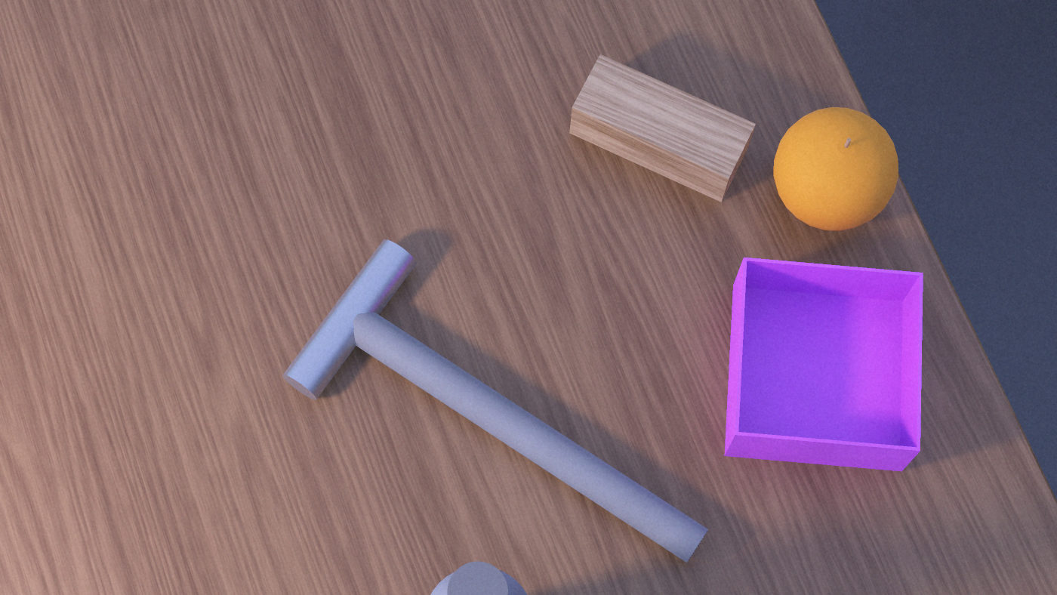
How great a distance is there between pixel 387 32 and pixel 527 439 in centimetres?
30.9

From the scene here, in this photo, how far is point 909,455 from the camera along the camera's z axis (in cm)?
113.3

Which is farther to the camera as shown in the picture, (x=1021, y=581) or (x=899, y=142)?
(x=899, y=142)

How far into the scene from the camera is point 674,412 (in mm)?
1180

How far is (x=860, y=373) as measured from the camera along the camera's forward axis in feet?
3.898

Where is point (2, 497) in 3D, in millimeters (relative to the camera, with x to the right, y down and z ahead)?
(-329, 125, 1154)

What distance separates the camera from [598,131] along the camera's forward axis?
1218 mm

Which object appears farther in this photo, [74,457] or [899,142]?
[899,142]

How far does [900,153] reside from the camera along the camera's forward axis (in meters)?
2.128

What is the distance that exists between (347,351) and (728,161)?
0.273 m

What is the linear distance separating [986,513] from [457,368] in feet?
1.135

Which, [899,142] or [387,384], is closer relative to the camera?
[387,384]

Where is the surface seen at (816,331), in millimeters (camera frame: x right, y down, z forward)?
(187, 22, 1197)

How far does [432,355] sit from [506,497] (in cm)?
10.1

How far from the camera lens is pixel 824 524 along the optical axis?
115.9 cm

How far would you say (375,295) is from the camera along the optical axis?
1176 millimetres

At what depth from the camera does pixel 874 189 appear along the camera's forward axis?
1.166 m

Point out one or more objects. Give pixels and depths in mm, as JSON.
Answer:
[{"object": "block", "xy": [661, 127], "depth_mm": 1199}, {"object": "bin", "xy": [825, 365], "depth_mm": 1189}]
